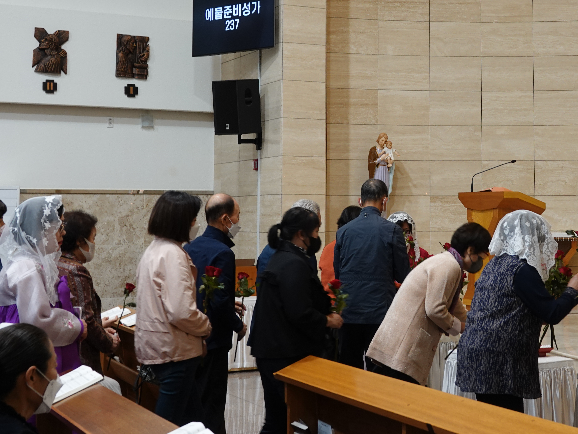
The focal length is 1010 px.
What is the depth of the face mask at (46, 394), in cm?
272.0
